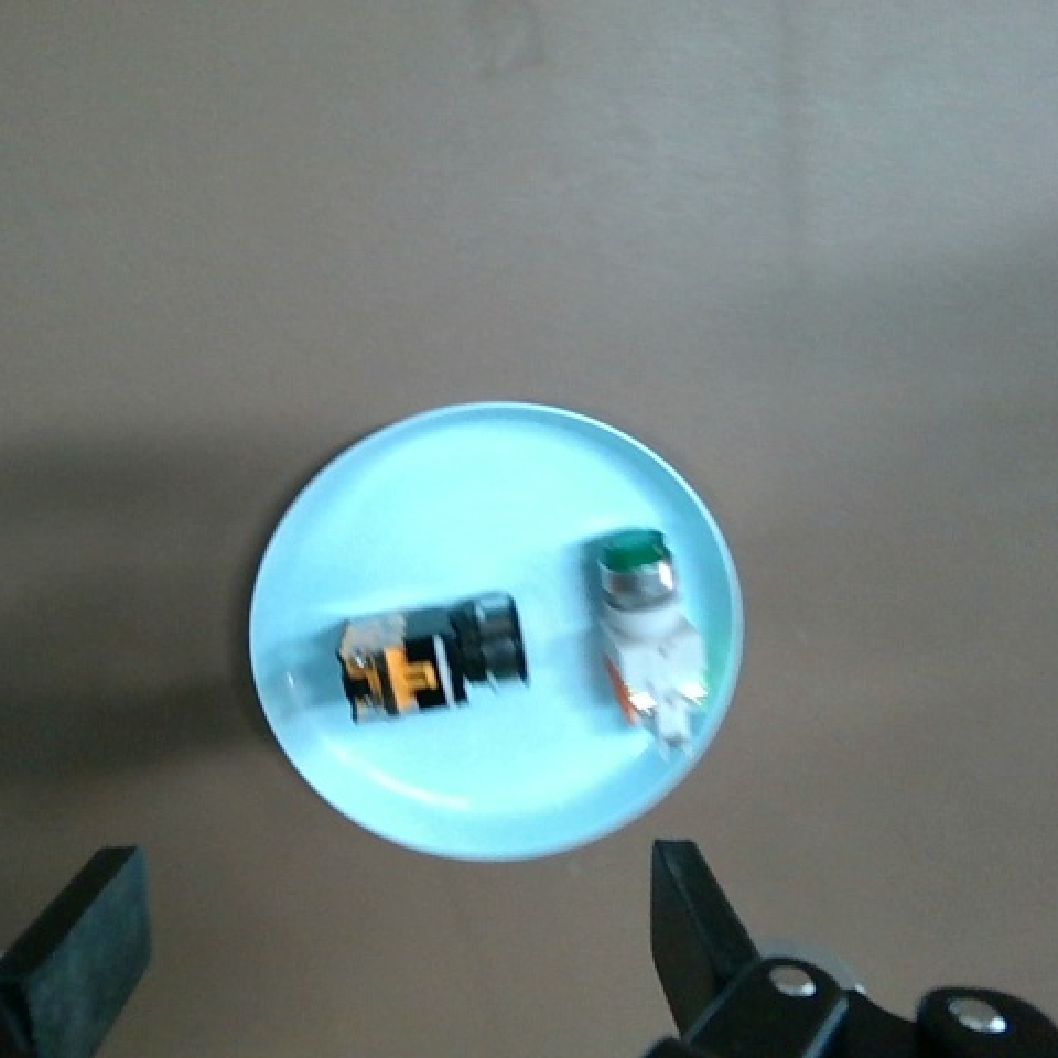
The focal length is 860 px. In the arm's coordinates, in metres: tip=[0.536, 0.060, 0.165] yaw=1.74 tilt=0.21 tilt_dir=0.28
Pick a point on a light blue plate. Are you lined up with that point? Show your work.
Light blue plate: pixel (463, 501)
Spot straight below the gripper: (421, 571)
Offset right in the picture ≈ 0.017 m
Offset up in the picture ≈ 0.027 m
Picture right, in the arm's axes = (cos(yaw), sin(yaw)) = (cos(1.74), sin(1.74)) = (-0.168, 0.986)
Picture up, in the arm's axes = (-sin(yaw), cos(yaw)) = (-0.986, -0.168)
Move = offset right · picture right + offset up · picture up = 0.017 · (-0.168, 0.986) + 0.027 · (-0.986, -0.168) = (-0.029, 0.012) m
New position = tip + move = (0.536, 0.060) + (-0.029, 0.012) = (0.507, 0.072) m
Length of the move = √((-0.029)² + 0.012²) = 0.031 m
Lined up (within 0.02 m)? 0.031 ≥ 0.02, so no
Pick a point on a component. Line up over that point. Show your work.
Component: pixel (415, 660)
Spot straight below the gripper: (421, 571)
Offset right in the picture ≈ -0.002 m
Offset up in the picture ≈ -0.022 m
Picture right, in the arm's axes = (cos(yaw), sin(yaw)) = (cos(1.74), sin(1.74)) = (-0.168, 0.986)
Picture up, in the arm's axes = (-sin(yaw), cos(yaw)) = (-0.986, -0.168)
Move = offset right · picture right + offset up · picture up = -0.002 · (-0.168, 0.986) + (-0.022) · (-0.986, -0.168) = (0.022, 0.002) m
New position = tip + move = (0.536, 0.060) + (0.022, 0.002) = (0.558, 0.062) m
Length of the move = √(0.022² + 0.002²) = 0.022 m
Lined up to begin with (within 0.02 m)? 0.022 ≥ 0.02, so no
